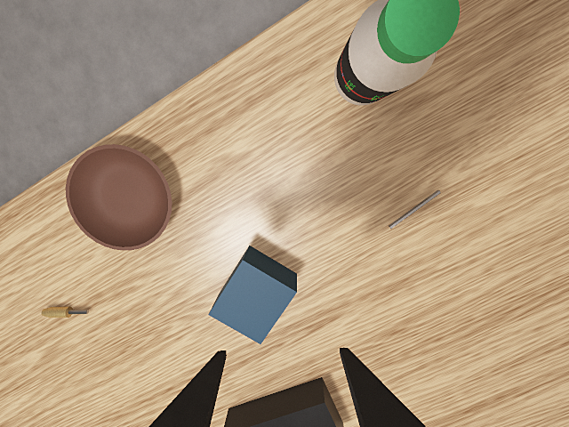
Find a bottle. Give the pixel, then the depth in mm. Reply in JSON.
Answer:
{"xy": [393, 47], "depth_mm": 133}

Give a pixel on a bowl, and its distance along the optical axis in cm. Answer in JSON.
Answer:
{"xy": [118, 197], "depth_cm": 26.5}

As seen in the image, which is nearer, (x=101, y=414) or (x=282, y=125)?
(x=282, y=125)

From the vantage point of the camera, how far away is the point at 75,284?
0.29 meters

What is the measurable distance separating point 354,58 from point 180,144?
156 mm

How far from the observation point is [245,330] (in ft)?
0.83

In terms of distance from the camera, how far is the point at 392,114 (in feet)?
0.81

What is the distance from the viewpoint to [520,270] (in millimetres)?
271

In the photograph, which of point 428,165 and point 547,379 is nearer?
point 428,165

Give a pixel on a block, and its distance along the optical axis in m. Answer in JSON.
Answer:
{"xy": [255, 295], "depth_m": 0.247}

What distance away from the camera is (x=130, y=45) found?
1.12 m

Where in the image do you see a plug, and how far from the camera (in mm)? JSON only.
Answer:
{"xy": [61, 311], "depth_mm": 286}

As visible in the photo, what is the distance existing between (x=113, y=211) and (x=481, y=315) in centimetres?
33.8

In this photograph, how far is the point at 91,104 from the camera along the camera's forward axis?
3.852 feet

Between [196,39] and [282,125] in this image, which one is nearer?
[282,125]

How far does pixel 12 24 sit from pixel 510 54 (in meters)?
1.56

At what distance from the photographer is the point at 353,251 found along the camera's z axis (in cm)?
27.2

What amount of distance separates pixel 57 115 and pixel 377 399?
146.1 centimetres

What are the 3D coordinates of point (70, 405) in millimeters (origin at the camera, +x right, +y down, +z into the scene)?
(-220, 197, 321)

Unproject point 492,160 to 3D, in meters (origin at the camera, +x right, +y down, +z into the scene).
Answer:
(0.167, -0.043, 0.251)

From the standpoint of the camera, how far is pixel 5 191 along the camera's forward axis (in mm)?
1264
